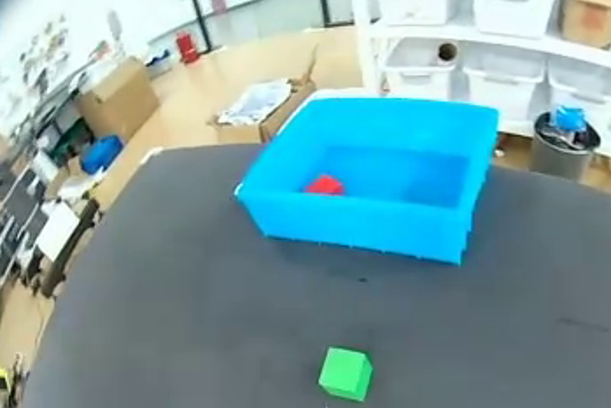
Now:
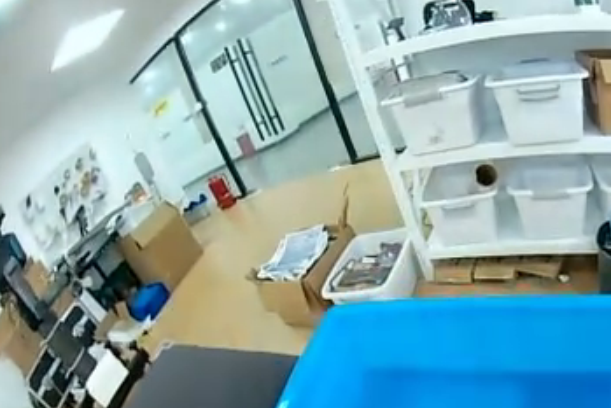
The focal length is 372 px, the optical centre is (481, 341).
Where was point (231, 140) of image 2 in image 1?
out of view
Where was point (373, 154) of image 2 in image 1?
[347, 21]
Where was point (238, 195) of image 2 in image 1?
[204, 50]
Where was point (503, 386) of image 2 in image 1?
[414, 159]
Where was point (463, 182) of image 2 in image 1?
[425, 55]
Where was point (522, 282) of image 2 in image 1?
hidden
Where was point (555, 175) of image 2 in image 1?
[511, 64]
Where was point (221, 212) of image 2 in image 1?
[183, 67]
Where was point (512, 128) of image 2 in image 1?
[480, 18]
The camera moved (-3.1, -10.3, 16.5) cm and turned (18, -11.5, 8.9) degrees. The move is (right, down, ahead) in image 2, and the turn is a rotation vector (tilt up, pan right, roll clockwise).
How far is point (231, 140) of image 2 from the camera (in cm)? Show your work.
Same point in image 1: out of view, so can't triangulate
Estimated depth ≈ 276.5 cm
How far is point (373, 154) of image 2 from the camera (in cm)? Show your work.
Same point in image 1: (347, 21)
Lens distortion: too large to triangulate
Estimated depth ≈ 294.2 cm
